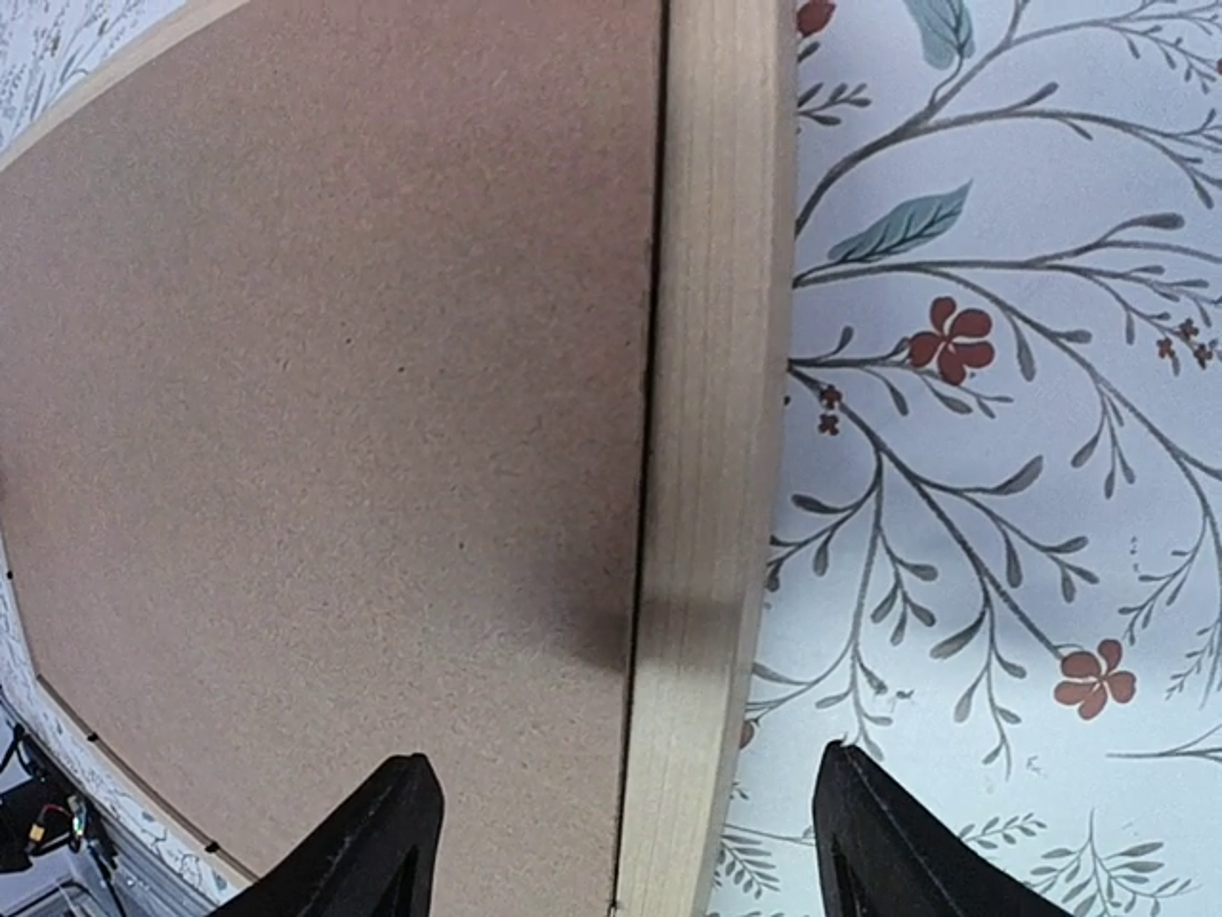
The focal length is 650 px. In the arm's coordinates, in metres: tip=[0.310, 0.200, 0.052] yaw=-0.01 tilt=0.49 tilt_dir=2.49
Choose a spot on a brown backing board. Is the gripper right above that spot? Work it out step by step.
Brown backing board: at (325, 291)
Where the gripper would land: (683, 700)
Error right in the picture ≈ -0.083 m
Error up in the picture ≈ 0.084 m
Picture right, in the arm's axes = (cos(yaw), sin(yaw)) = (cos(-0.01), sin(-0.01)) = (1.000, -0.010)
Picture up, in the arm's axes = (-sin(yaw), cos(yaw)) = (0.010, 1.000)
Move = error right · picture right + error up · picture up = -0.083 · (1.000, -0.010) + 0.084 · (0.010, 1.000) = (-0.082, 0.085) m
Goal = tip + move = (0.310, 0.200) + (-0.082, 0.085) = (0.228, 0.285) m
Distance to move = √((-0.082)² + 0.085²) = 0.118 m
Lined up (within 0.02 m)? 0.118 ≥ 0.02, so no
